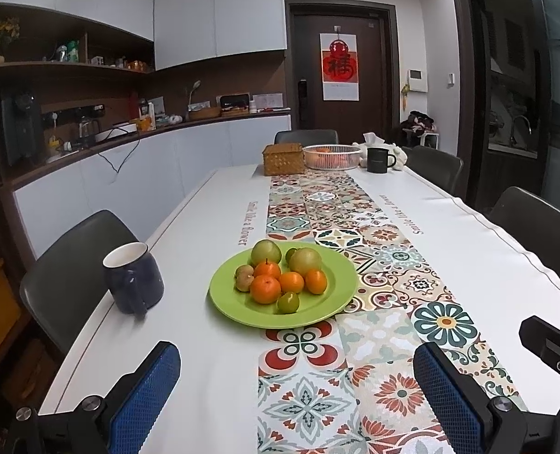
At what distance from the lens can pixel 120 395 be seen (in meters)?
0.066

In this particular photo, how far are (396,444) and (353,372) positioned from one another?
97 mm

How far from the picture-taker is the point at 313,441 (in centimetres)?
19.9

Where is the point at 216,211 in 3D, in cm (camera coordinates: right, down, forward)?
(-17.8, -4.5, 78.1)

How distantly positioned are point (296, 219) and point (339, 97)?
2141 mm

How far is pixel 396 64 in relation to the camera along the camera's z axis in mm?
2070

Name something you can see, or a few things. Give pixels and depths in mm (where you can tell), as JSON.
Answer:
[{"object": "white wire basket", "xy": [331, 156]}, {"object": "green plate", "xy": [332, 305], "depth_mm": 351}, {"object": "small green fruit", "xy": [288, 303], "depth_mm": 355}, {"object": "dark blue mug", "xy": [134, 279], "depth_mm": 354}, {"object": "black mug", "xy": [380, 160], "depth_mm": 1051}, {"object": "woven box", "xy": [284, 159], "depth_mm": 1082}]

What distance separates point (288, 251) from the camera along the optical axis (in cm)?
47.1

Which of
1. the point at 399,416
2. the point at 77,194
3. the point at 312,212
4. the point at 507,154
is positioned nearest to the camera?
the point at 399,416

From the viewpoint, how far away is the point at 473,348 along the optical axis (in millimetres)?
265

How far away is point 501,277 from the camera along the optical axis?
388mm

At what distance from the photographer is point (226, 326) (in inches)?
13.95

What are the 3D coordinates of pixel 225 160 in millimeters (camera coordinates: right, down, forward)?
(-426, -525, 2152)

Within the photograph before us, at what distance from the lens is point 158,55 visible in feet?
5.862

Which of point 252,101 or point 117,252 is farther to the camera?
point 252,101

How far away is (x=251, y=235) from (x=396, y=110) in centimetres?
224.3

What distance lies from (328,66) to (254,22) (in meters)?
0.833

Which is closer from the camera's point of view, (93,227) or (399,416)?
(399,416)
